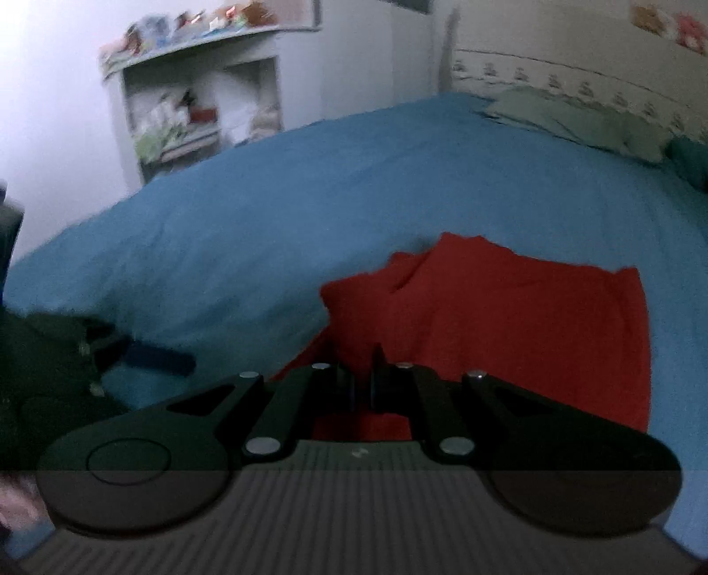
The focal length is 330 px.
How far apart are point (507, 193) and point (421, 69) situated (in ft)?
4.26

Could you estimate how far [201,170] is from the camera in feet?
1.63

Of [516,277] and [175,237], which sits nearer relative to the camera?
[516,277]

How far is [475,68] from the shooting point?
4.041 feet

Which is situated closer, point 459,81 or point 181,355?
point 181,355

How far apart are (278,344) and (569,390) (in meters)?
0.20

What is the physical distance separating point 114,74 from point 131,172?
13.03 inches

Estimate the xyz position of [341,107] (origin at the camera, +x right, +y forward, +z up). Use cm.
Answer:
(-6.6, 104.9, 57.7)

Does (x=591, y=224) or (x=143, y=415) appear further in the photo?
(x=591, y=224)

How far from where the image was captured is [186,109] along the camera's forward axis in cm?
95.1

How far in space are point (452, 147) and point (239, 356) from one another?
0.59m

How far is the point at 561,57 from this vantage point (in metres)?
0.96

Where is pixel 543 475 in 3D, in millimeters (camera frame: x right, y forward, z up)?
(32, 41, -36)

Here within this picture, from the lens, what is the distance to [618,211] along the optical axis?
403 millimetres

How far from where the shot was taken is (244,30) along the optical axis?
26.48 inches

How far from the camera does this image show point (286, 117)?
0.86 metres

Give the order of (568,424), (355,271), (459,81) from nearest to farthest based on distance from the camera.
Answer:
(568,424)
(355,271)
(459,81)

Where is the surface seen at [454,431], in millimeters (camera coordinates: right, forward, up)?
(19, 59, -33)

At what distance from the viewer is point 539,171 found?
0.53m

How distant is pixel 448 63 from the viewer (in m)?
1.33

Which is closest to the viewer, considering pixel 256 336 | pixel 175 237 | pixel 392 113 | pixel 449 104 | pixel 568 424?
pixel 568 424

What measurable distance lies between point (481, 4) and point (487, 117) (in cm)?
76.3

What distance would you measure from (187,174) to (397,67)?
1.14 metres
